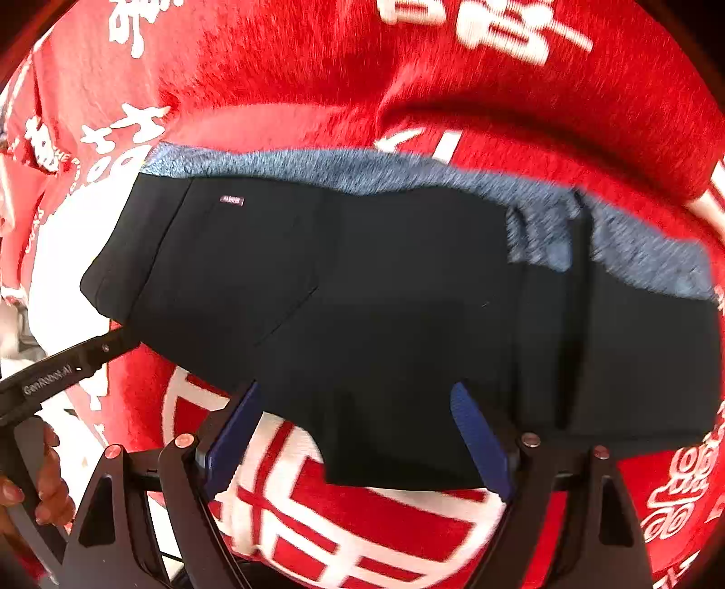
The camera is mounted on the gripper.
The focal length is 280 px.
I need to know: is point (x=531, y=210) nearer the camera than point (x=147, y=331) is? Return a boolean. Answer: true
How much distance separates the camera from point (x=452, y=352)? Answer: 14.7 cm
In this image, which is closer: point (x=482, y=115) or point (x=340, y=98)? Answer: point (x=482, y=115)
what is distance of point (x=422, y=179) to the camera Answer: 16.8 cm
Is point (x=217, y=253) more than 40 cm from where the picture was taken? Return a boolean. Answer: false
